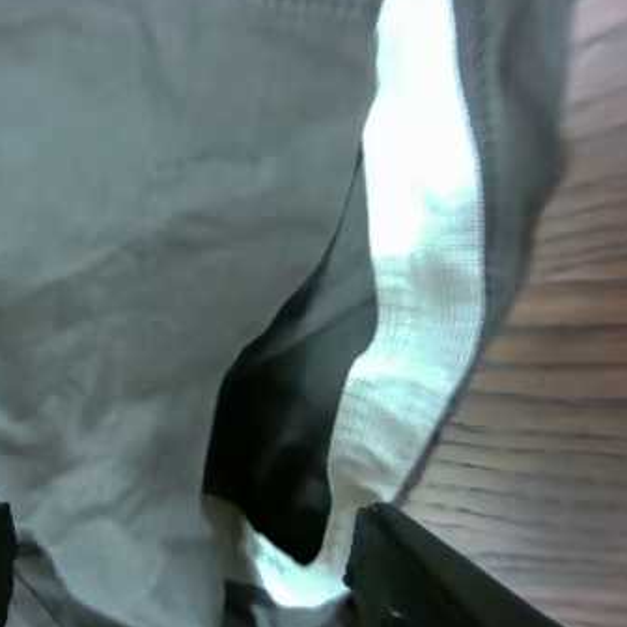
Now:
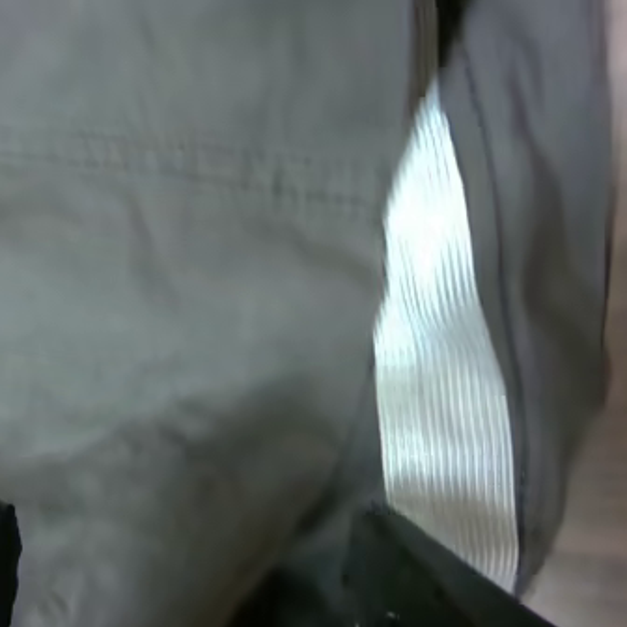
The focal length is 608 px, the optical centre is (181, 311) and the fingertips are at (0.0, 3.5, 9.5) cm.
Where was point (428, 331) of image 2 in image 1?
[416, 113]
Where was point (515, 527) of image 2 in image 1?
[482, 288]
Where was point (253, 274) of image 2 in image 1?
[255, 80]
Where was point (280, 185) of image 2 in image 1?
out of view
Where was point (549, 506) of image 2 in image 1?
[515, 266]
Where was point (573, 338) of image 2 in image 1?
[537, 112]
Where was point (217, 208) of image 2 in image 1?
[223, 14]
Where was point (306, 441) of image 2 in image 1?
[298, 233]
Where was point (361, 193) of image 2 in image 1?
out of view
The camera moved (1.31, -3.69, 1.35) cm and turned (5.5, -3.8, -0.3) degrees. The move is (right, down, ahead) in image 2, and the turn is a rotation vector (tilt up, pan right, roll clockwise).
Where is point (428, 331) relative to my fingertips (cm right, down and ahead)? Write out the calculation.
Match in image 1: (416, 113)
Lens distortion: small
Without the rotation = (416, 113) rotated by (-5.5, 3.8, 0.3) degrees = (458, 173)
Disparity in y = 173 − 331 = -158 px
Pixels from centre = 173 − 311 = -138 px
Depth = (focal length × move down − pixels from centre × move ahead) / disparity = (608 × (-3.69) − (-138) × 1.35) / (-158) = (-2243.52 − (-186.3)) / (-158) = -2057.22 / (-158) = 13.0 cm
Right of the camera = (x − centre x) × depth / focal length = (428 − 181) × 13.0 / 608 = 5.3 cm
Down from the camera = (y − centre y) × depth / focal length = (331 − 311) × 13.0 / 608 = 0.4 cm
From the fingertips = (right, down, depth) − fingertips = (5.3, 0.4, 13.0) − (0.0, 3.5, 9.5) = (5.3, -3.1, 3.5) cm
Between the fingers? no
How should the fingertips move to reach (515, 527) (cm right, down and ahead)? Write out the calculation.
Match in image 1: (482, 288)
Lens distortion: small
Without the rotation = (482, 288) rotated by (-5.5, 3.8, 0.3) degrees = (534, 348)
Disparity in y = 348 − 527 = -179 px
Pixels from centre = 348 − 311 = 37 px
Depth = (focal length × move down − pixels from centre × move ahead) / disparity = (608 × (-3.69) − 37 × 1.35) / (-179) = (-2243.52 − 49.95) / (-179) = -2293.47 / (-179) = 12.8 cm
Right of the camera = (x − centre x) × depth / focal length = (515 − 181) × 12.8 / 608 = 7.0 cm
Down from the camera = (y − centre y) × depth / focal length = (527 − 311) × 12.8 / 608 = 4.5 cm
From the fingertips = (right, down, depth) − fingertips = (7.0, 4.5, 12.8) − (0.0, 3.5, 9.5) = (7.0, 1.0, 3.3) cm
Between the fingers? no
